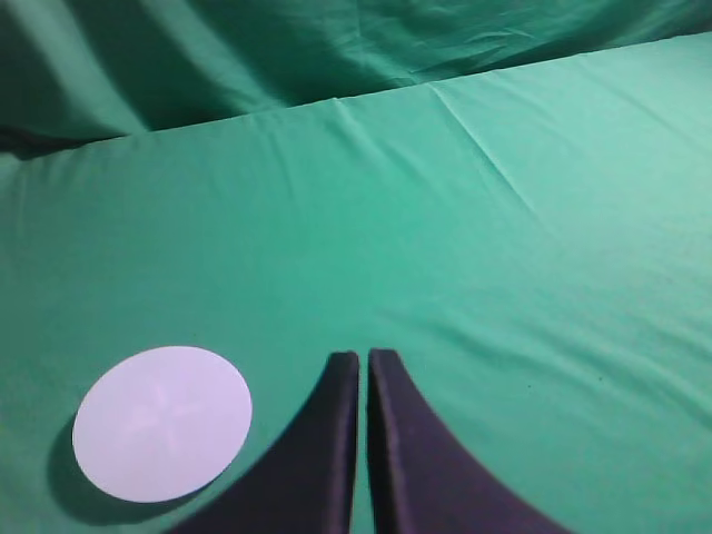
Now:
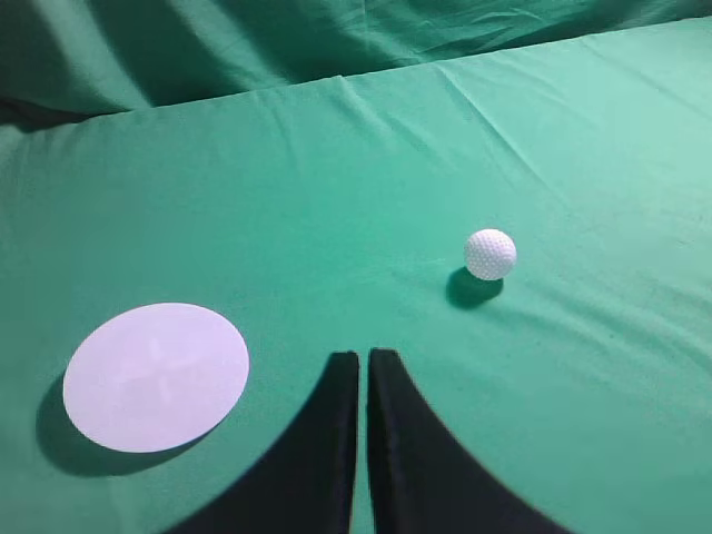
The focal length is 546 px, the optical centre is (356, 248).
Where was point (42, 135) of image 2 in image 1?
[40, 162]
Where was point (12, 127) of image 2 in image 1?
[10, 155]
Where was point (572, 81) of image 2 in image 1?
[564, 105]
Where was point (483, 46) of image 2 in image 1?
[477, 65]
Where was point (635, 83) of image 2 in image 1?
[626, 108]
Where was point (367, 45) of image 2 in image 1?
[362, 66]
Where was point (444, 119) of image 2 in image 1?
[438, 146]
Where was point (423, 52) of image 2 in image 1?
[417, 72]
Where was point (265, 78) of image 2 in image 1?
[261, 100]
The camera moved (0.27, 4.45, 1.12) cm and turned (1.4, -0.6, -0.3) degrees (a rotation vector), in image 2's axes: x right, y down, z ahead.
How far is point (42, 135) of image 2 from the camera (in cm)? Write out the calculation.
In image 1: (40, 162)
Lens distortion: small
Without the rotation = (40, 162) rotated by (-1.4, 0.6, 0.3) degrees = (49, 174)
Shift in y = 174 − 135 = 39 px
Pixels from centre = 174 − 248 = -74 px
Depth = (focal length × move down − pixels from centre × move ahead) ÷ shift = (546 × 4.45 − (-74) × 1.12) ÷ 39 = (2429.7 − (-82.88)) ÷ 39 = 2512.58 ÷ 39 = 64.4 cm
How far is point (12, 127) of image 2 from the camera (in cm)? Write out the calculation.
In image 1: (10, 155)
Lens distortion: small
Without the rotation = (10, 155) rotated by (-1.4, 0.6, 0.3) degrees = (20, 167)
Shift in y = 167 − 127 = 40 px
Pixels from centre = 167 − 248 = -81 px
Depth = (focal length × move down − pixels from centre × move ahead) ÷ shift = (546 × 4.45 − (-81) × 1.12) ÷ 40 = (2429.7 − (-90.72)) ÷ 40 = 2520.42 ÷ 40 = 63.0 cm
